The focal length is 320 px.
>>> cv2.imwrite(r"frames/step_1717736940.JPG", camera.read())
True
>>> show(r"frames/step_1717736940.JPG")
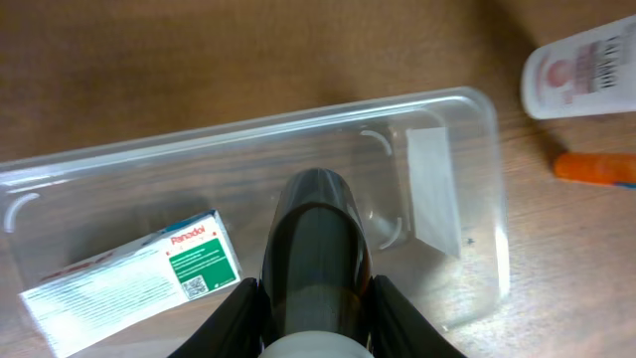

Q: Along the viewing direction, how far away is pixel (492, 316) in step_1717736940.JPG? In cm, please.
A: Approx. 31.1 centimetres.
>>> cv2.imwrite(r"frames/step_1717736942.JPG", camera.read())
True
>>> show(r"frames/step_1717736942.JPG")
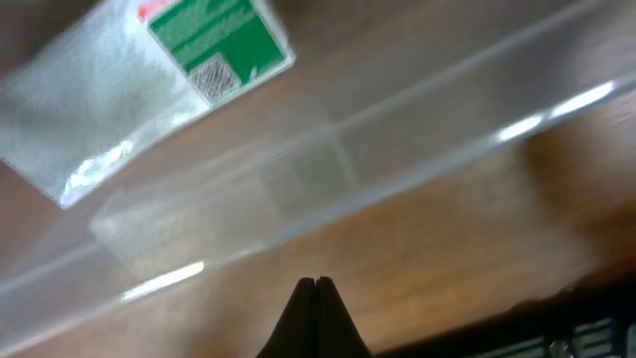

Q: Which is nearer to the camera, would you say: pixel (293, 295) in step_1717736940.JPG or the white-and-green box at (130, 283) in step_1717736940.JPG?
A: Pixel (293, 295) in step_1717736940.JPG.
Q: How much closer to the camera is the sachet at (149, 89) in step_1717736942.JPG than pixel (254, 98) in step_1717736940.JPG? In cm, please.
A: 9.4 centimetres.
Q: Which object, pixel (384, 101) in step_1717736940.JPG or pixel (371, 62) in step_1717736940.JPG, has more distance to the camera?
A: Pixel (371, 62) in step_1717736940.JPG.
